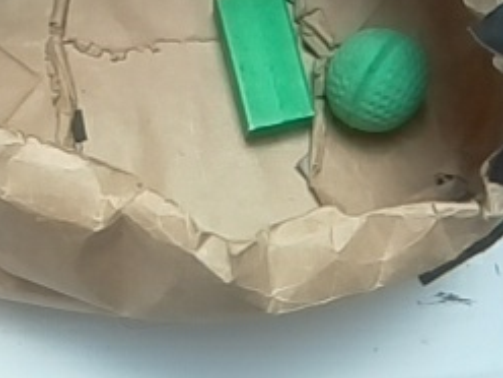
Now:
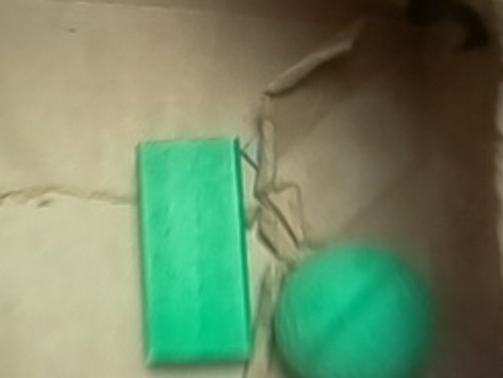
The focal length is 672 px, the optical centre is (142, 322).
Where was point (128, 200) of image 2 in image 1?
[211, 38]
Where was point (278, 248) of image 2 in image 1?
[317, 52]
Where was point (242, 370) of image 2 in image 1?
[308, 133]
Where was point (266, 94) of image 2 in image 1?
out of view
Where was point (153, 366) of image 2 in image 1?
[251, 139]
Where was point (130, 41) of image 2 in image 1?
out of view
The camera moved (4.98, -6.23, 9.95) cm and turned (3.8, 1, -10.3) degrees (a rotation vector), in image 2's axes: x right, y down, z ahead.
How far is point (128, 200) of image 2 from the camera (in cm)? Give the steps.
In image 1: (211, 38)
Lens distortion: small
Without the rotation = (211, 38) rotated by (-3.8, -1, 10.3) degrees = (242, 105)
Parallax in x = 242 - 128 = 114 px
Pixels from centre = 242 - 142 = 100 px
Depth = (focal length * move right - pixels from centre * move ahead) / parallax = (672 * 4.98 - 100 * 9.95) / 114 = (3346.56 - 995) / 114 = 2351.56 / 114 = 20.6 cm
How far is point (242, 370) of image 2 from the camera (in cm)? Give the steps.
In image 1: (308, 133)
Lens distortion: small
Without the rotation = (308, 133) rotated by (-3.8, -1, 10.3) degrees = (320, 212)
Parallax in y = 212 - 370 = -158 px
Pixels from centre = 212 - 322 = -110 px
Depth = (focal length * move down - pixels from centre * move ahead) / parallax = (672 * (-6.23) - (-110) * 9.95) / (-158) = (-4186.56 - (-1094.5)) / (-158) = -3092.06 / (-158) = 19.6 cm
